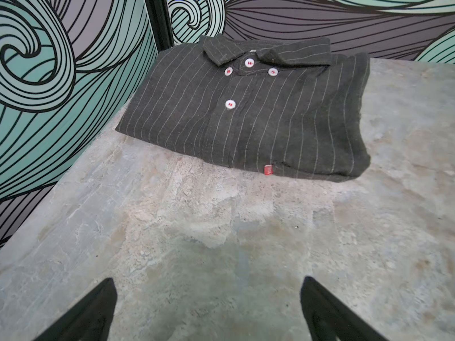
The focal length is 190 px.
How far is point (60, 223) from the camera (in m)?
0.189
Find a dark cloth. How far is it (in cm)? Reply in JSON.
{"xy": [290, 126], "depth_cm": 19.7}
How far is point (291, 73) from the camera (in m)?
0.237
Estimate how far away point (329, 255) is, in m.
0.154
